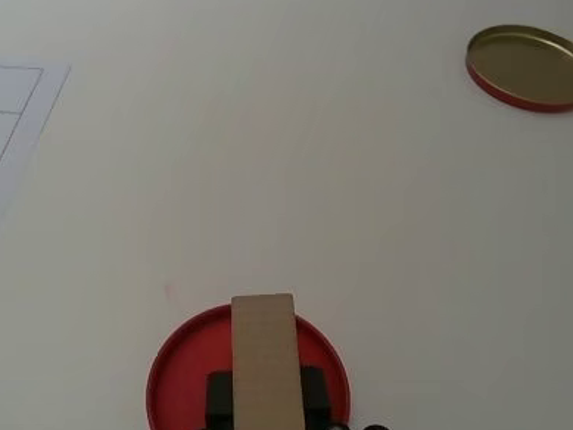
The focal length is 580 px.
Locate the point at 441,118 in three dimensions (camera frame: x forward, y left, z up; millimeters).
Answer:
(283, -73, 46)

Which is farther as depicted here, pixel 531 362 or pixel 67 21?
pixel 67 21

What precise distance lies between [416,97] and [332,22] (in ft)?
0.207

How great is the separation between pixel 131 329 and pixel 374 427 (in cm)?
10.0

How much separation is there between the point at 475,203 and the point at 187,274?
5.00 inches

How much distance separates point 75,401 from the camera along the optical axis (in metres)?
0.193

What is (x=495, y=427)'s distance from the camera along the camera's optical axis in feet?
0.655

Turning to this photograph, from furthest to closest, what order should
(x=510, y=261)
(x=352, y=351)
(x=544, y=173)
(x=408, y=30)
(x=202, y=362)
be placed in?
(x=408, y=30) > (x=544, y=173) > (x=510, y=261) > (x=352, y=351) > (x=202, y=362)

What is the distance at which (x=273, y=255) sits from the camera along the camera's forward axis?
233 mm

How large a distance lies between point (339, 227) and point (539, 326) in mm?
85

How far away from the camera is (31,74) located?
0.272 metres

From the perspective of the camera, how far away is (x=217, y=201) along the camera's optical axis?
0.244m

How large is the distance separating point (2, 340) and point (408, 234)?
0.163 meters

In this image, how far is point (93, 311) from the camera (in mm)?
212

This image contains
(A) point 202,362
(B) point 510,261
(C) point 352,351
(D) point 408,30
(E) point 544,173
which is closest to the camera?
(A) point 202,362

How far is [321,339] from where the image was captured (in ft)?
0.650

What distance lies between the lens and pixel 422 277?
0.233 meters

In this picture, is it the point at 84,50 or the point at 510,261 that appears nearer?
the point at 510,261

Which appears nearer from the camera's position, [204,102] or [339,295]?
[339,295]

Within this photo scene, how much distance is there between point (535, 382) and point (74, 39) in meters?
0.257

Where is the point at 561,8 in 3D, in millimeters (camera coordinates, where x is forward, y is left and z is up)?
(336, -153, 115)

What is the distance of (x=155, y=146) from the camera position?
255mm

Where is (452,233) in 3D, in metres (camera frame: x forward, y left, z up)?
(0.246, -0.069, -0.008)
